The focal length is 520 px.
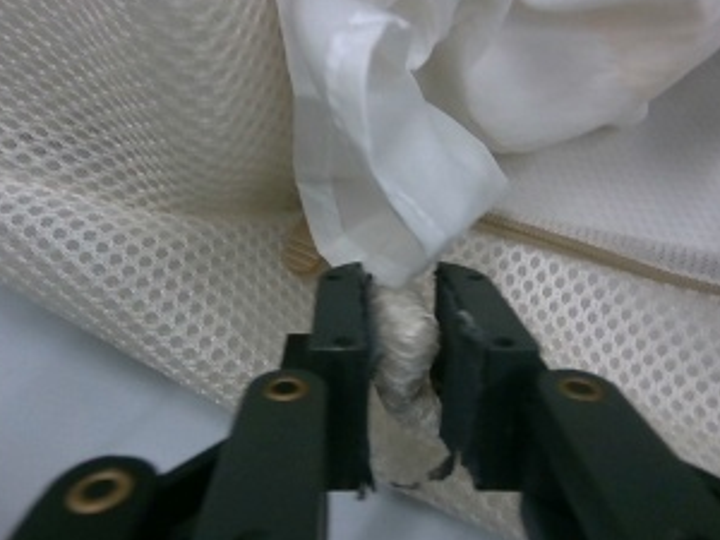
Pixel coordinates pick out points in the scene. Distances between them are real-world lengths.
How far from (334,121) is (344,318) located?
36mm

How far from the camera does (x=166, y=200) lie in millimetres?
143

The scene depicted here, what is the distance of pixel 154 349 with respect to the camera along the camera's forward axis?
132 millimetres

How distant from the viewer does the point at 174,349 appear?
0.438 ft

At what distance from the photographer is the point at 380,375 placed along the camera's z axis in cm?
9.4

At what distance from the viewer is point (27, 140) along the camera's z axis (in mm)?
131

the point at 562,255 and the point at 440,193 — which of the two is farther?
the point at 562,255

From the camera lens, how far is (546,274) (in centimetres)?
16.7

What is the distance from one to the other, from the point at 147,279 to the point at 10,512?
0.060 metres

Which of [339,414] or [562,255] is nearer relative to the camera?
[339,414]

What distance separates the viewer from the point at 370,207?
0.104 metres

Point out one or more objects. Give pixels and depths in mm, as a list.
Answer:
- white cloth (390, 164): 95 mm

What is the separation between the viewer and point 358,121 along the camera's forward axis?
9.1 centimetres

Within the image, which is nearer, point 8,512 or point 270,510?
point 270,510

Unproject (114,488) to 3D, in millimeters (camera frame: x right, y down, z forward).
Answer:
(-26, 23, 54)

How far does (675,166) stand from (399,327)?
154 millimetres

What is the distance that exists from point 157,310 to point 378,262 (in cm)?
6.2

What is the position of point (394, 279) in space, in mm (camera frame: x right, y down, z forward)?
(7, 2, 106)
